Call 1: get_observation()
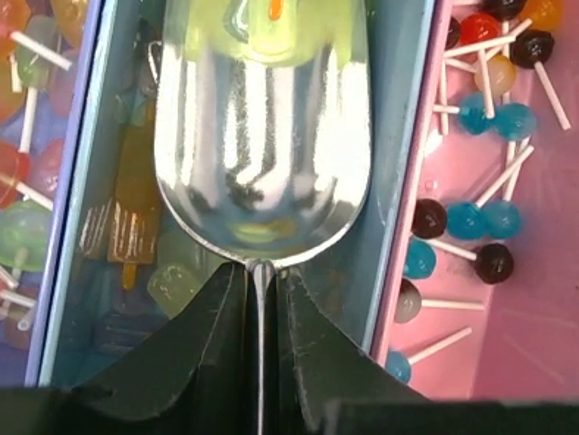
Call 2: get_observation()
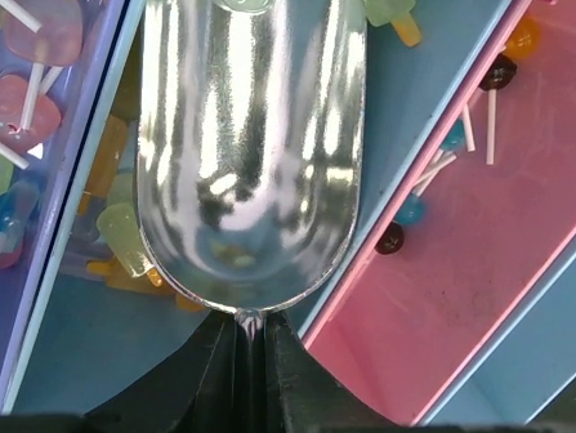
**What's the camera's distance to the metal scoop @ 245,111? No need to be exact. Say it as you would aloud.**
twelve centimetres

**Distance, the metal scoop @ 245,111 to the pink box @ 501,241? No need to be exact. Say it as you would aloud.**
twelve centimetres

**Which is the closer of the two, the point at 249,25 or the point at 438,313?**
the point at 249,25

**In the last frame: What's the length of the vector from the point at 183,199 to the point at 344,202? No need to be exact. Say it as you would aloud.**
four centimetres

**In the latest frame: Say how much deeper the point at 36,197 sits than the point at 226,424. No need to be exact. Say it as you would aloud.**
five centimetres

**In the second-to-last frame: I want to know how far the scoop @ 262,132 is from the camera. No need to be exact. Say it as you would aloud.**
sixteen centimetres

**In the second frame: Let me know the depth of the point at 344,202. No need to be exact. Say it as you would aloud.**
thirteen centimetres

